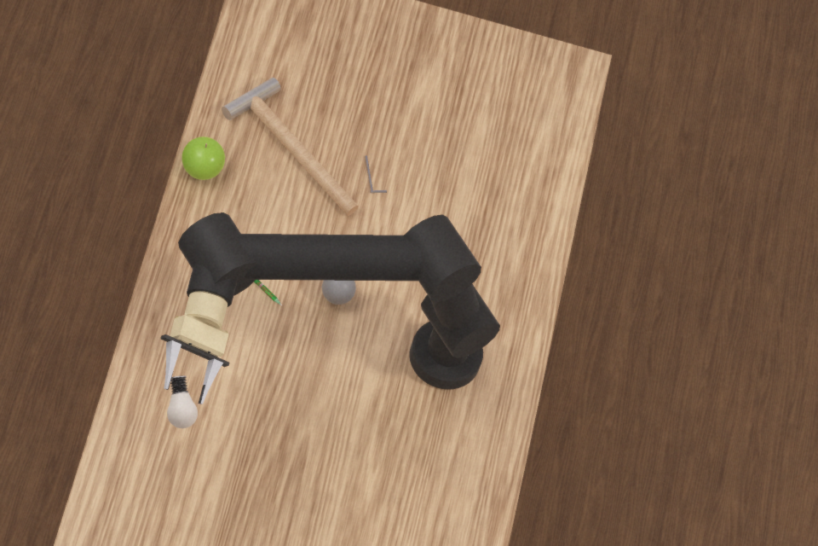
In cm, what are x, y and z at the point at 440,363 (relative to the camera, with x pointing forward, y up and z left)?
(453.5, -14.9, -5.1)

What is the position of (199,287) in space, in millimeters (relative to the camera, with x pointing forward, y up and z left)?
(4150, -22, 314)

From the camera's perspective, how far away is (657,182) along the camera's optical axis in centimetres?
581.7

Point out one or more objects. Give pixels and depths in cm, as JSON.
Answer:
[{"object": "ball", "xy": [338, 291], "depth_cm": 455.9}, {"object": "bulb", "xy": [181, 404], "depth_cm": 409.6}]

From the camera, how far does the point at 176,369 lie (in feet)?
14.712

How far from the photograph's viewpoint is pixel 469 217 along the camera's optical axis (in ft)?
15.550

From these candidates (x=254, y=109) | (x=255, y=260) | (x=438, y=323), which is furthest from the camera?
(x=254, y=109)

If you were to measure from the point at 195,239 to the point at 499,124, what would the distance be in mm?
859

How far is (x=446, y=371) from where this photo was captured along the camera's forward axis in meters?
4.532

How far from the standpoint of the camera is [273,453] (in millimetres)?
4436

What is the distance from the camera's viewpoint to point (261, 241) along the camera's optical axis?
4180mm

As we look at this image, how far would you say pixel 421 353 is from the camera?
14.898ft

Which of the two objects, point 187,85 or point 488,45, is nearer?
point 488,45

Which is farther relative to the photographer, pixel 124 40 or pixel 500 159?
pixel 124 40

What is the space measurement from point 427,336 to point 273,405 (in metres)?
0.285

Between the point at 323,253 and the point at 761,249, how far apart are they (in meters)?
1.816

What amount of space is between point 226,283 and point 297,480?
0.419 m

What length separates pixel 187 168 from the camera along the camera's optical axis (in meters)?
4.648
